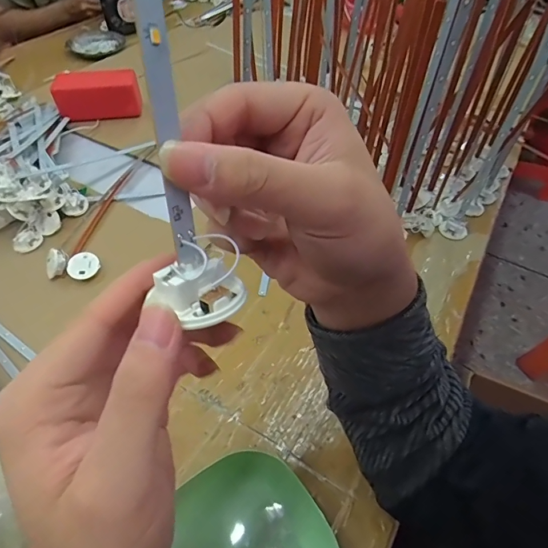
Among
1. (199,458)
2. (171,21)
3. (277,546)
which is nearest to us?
(277,546)

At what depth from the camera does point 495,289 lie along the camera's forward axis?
1.536 meters

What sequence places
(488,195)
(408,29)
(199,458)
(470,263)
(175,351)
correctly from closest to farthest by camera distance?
1. (175,351)
2. (199,458)
3. (408,29)
4. (470,263)
5. (488,195)

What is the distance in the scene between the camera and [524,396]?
2.971 ft

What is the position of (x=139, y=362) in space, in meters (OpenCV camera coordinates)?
(-0.042, 0.028, 0.119)

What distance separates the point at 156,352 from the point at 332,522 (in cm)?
29.6

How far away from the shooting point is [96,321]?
138 mm

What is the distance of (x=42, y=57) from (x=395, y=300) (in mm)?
1148

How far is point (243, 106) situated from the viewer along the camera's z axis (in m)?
0.141

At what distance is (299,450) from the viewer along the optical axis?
0.370 meters

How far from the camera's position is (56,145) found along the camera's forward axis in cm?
64.9

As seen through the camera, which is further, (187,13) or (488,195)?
(187,13)

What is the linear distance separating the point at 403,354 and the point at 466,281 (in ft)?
1.158

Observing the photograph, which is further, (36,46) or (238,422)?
(36,46)

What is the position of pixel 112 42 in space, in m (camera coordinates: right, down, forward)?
(-0.432, -0.618, 1.010)

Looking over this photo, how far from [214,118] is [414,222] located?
0.482 metres

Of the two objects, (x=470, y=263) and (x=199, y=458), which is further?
(x=470, y=263)

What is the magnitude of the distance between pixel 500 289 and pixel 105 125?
1.522 m

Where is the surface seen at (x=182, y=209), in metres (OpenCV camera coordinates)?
(-0.032, -0.023, 0.132)

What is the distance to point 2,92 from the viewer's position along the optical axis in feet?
2.644

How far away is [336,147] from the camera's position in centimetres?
14.8

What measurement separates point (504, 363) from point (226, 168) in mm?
1481

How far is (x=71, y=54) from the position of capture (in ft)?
3.212
